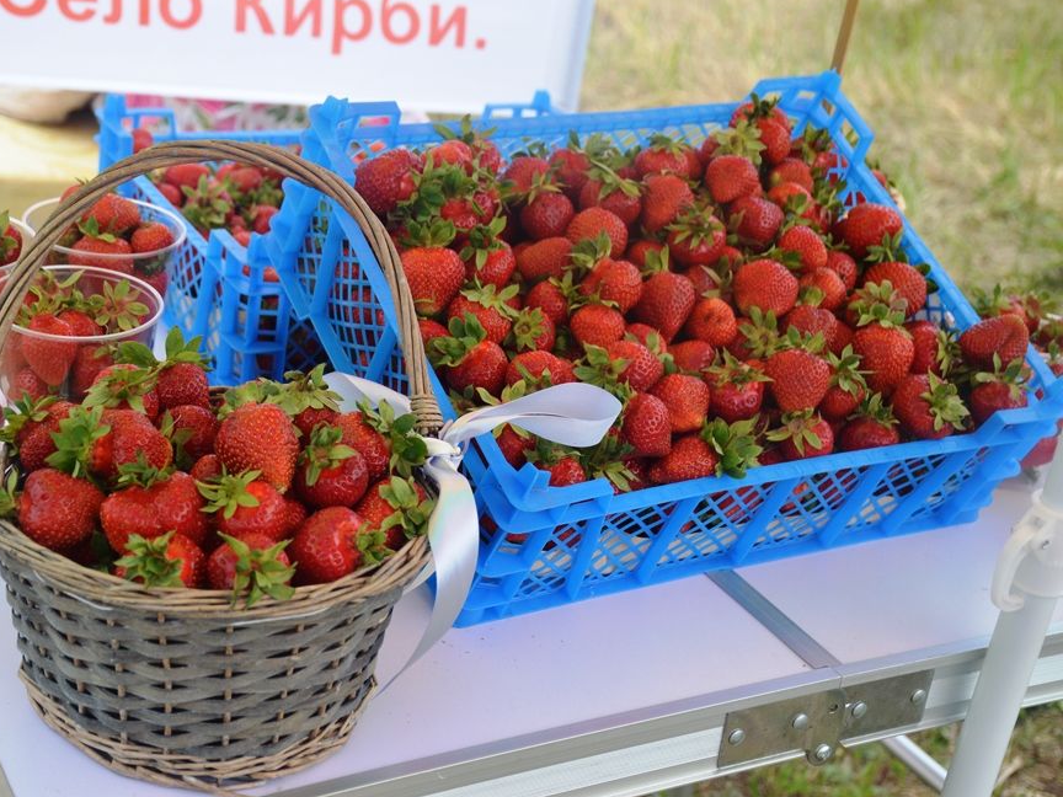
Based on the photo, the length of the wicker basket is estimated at 28 cm.
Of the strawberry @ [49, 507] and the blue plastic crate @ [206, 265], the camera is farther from the blue plastic crate.
